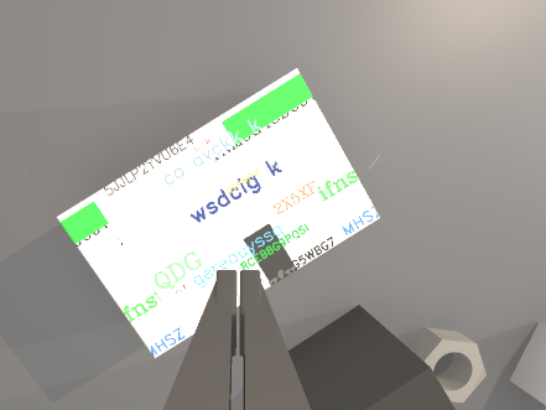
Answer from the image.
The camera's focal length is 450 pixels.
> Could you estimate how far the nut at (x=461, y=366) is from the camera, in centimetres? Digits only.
28.9
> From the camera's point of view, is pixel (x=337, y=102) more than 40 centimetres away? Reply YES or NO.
NO
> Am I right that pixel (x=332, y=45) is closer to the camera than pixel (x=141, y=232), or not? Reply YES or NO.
NO
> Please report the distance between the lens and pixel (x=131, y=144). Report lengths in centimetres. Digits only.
25.2
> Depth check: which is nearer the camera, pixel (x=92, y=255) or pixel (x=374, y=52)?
pixel (x=92, y=255)
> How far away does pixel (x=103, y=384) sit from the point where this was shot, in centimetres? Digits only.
26.1
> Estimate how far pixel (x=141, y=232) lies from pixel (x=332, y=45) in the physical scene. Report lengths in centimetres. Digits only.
15.7
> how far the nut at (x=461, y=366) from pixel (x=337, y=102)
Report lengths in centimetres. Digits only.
18.3
